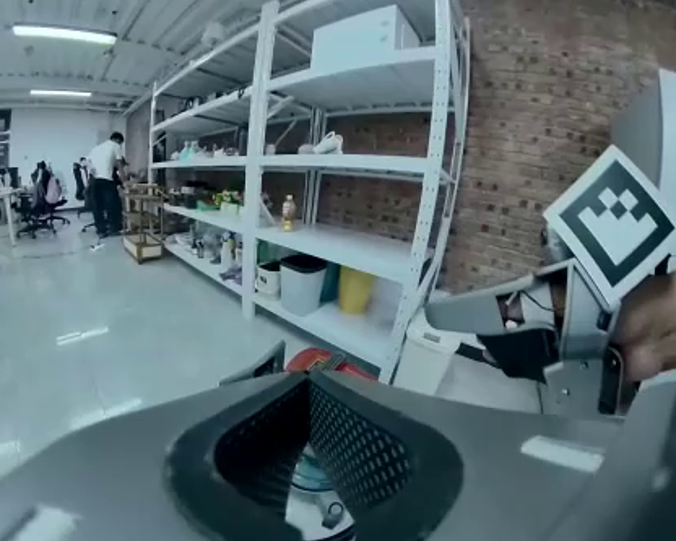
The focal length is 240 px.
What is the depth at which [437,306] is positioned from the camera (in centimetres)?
20.0

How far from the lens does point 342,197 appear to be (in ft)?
5.779

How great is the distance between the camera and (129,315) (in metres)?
1.265

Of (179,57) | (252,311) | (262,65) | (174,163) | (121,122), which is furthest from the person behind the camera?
(121,122)

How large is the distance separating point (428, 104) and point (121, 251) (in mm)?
3323

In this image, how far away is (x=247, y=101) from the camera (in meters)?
1.298

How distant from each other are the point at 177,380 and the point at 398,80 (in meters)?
1.724

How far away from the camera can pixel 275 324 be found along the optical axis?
5.113 ft

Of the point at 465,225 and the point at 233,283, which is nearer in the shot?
the point at 465,225

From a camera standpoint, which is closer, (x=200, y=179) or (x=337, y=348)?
(x=337, y=348)

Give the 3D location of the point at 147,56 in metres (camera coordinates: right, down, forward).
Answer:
(-2.814, -3.278, 2.255)

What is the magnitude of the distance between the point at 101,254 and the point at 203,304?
5.859 ft

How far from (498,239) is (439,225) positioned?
35.0 cm

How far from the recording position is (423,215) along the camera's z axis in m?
0.858

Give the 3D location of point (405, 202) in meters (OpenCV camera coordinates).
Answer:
(0.441, -0.436, 1.538)

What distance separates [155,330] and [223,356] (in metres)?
0.495

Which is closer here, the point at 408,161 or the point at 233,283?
the point at 408,161

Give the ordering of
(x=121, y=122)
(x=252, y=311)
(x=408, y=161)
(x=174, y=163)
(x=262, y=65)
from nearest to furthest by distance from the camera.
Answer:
(x=408, y=161)
(x=262, y=65)
(x=252, y=311)
(x=174, y=163)
(x=121, y=122)

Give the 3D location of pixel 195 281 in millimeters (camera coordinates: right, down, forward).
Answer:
(-1225, 111, 1908)

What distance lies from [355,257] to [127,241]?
8.800 ft

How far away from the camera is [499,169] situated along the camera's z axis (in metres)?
1.201

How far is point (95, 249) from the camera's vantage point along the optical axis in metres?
2.118

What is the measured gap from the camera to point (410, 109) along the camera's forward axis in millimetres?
1290
